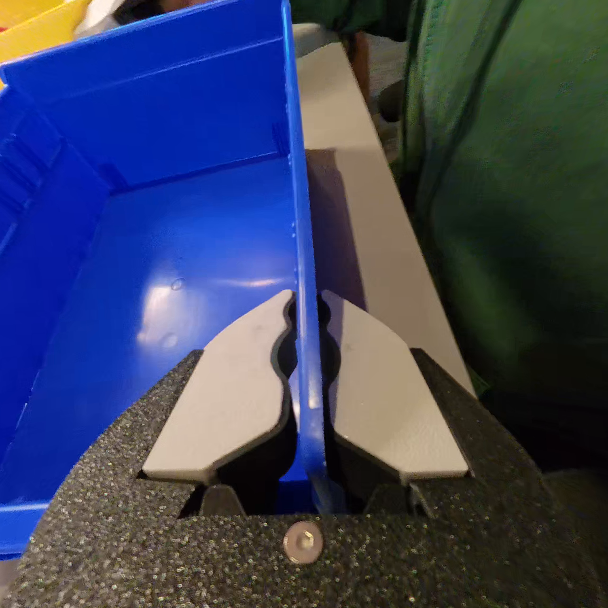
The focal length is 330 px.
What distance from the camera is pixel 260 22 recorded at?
8.78 inches

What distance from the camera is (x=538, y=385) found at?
0.206m

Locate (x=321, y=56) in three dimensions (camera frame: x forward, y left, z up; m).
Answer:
(0.385, -0.021, 0.278)

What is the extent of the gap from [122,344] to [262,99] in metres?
0.206

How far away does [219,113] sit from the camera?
265 mm

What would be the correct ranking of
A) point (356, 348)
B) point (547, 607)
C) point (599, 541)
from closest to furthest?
point (547, 607)
point (356, 348)
point (599, 541)

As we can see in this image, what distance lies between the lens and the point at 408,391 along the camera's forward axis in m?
0.079

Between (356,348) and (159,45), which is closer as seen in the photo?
(356,348)

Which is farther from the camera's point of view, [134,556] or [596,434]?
[596,434]

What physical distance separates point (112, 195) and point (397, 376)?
324 mm

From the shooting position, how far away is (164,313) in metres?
0.221

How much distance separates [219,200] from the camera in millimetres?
274

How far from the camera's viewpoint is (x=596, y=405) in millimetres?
193

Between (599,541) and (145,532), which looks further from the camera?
(599,541)

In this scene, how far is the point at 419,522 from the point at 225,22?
285 millimetres

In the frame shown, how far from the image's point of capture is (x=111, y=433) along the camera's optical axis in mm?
69

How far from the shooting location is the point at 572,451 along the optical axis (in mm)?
243

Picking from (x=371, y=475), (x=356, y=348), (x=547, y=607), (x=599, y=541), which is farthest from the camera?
(x=599, y=541)

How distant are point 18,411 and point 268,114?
0.880 ft

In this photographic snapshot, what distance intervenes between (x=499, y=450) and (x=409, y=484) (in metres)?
0.022

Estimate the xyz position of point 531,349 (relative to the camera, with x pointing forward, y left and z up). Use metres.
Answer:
(0.194, -0.138, -0.028)

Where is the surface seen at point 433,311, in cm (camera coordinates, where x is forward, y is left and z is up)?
(18.6, -7.4, -0.5)

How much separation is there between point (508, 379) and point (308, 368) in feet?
0.652
